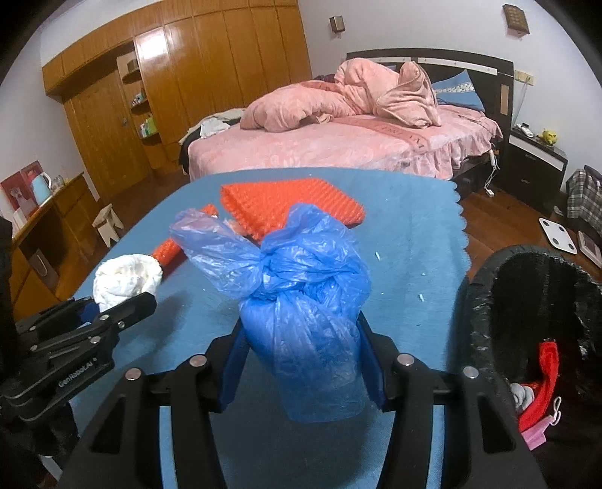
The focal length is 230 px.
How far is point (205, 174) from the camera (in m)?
0.829
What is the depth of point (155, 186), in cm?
237.1
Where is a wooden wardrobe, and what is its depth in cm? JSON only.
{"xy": [230, 72], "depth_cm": 217.7}
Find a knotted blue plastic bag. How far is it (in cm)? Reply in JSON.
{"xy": [301, 289], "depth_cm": 10.2}
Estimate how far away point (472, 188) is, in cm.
111.0
